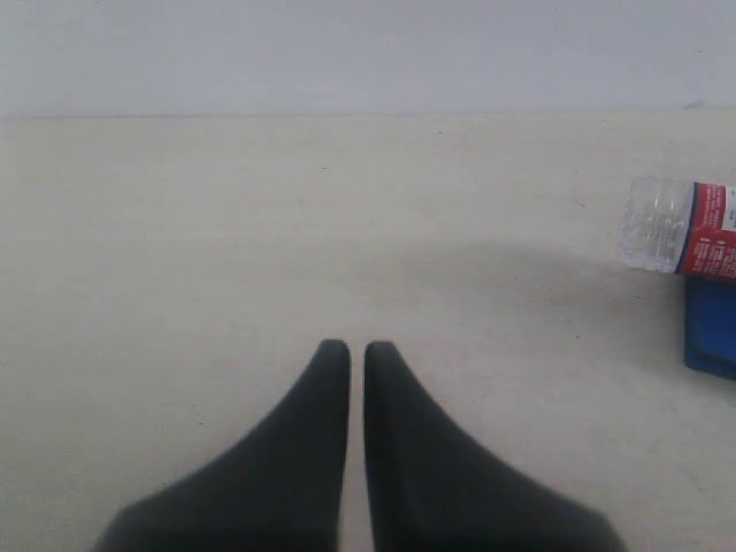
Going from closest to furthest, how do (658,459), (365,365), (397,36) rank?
(365,365)
(658,459)
(397,36)

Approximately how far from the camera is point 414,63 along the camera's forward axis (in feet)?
2.075

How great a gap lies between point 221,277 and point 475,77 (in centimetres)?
38.3

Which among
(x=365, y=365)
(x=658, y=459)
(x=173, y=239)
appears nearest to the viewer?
(x=365, y=365)

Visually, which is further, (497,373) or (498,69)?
(498,69)

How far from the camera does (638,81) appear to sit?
64.6cm

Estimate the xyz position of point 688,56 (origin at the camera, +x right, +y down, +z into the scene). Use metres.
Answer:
(0.355, -0.213, 0.629)

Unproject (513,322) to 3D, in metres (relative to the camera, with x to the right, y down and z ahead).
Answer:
(0.100, 0.049, 0.384)

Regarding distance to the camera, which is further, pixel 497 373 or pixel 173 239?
pixel 173 239

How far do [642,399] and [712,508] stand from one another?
2.63 inches

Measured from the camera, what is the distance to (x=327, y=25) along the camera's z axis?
1.989ft

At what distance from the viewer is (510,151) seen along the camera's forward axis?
1.935 feet

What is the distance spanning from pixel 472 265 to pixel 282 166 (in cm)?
23.7

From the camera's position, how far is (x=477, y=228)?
1.562 ft

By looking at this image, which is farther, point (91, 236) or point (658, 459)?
point (91, 236)

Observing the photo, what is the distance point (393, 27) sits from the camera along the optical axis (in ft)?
1.992

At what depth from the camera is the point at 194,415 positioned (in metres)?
0.328

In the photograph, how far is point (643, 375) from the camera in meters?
0.345

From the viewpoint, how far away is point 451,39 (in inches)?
24.25

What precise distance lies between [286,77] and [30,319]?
0.374 meters

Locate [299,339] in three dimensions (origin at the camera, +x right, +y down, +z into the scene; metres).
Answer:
(-0.044, 0.059, 0.375)

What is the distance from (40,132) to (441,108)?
45.8 cm

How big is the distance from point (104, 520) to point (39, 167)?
42.1 cm
